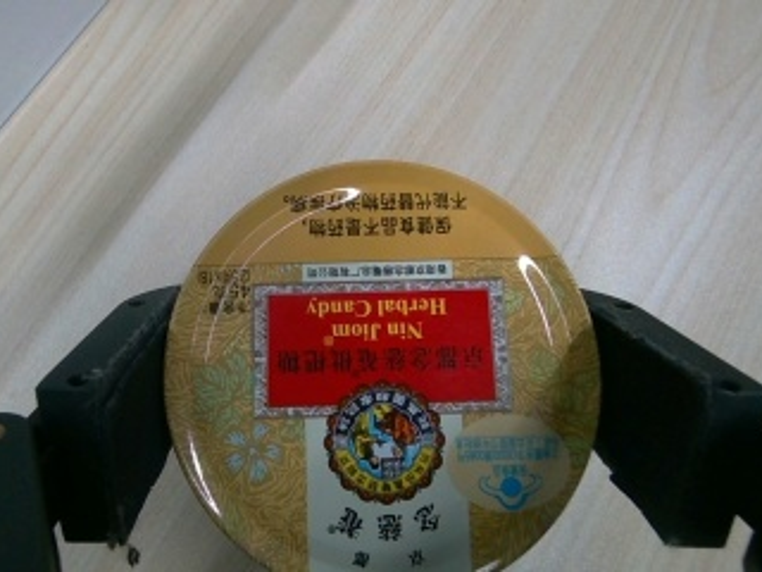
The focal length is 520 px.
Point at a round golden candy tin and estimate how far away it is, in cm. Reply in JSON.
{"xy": [384, 365], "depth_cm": 7.6}
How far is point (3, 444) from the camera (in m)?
0.06
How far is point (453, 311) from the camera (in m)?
0.08
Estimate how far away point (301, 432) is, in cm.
7.4
